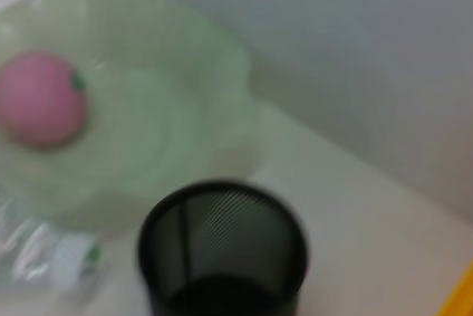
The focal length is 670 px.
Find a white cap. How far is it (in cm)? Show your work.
Pixel: (70, 262)
Opposite edges: (68, 289), (78, 234)
Apparent span = √((78 − 68)² + (289 − 234)²) = 56 px
Actual span ≈ 3.1 cm
Depth = focal length × actual span ÷ apparent span = 670 × 3.1 ÷ 56 = 37.1 cm
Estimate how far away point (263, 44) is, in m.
0.497
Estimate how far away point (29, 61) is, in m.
0.465
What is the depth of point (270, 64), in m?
0.507
